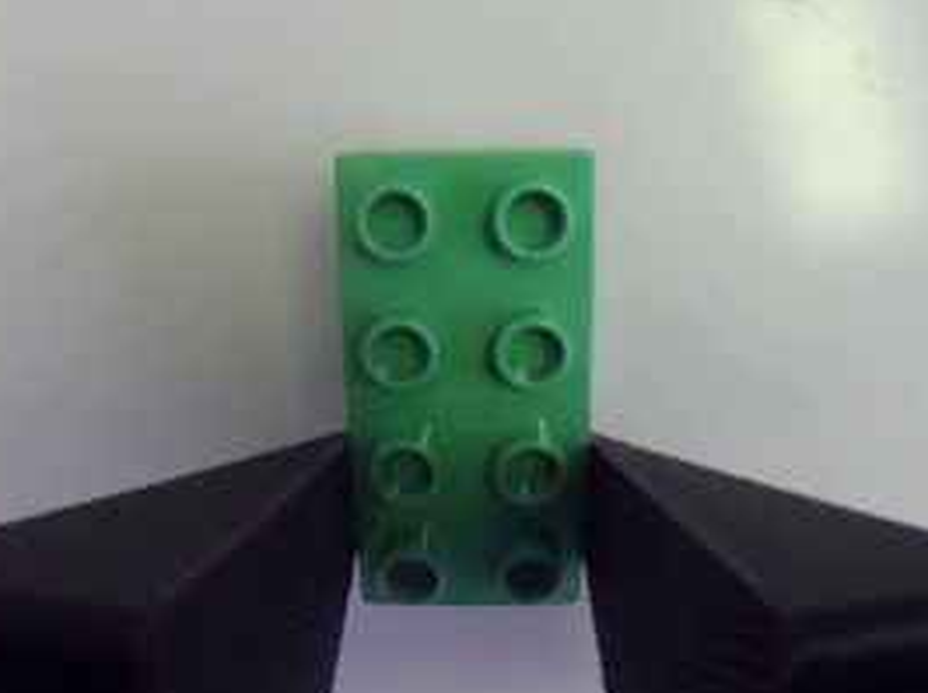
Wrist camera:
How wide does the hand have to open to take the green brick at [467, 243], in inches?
I'd put it at 1.3in.

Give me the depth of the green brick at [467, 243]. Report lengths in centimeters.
The green brick at [467, 243] sits about 10.4cm away.

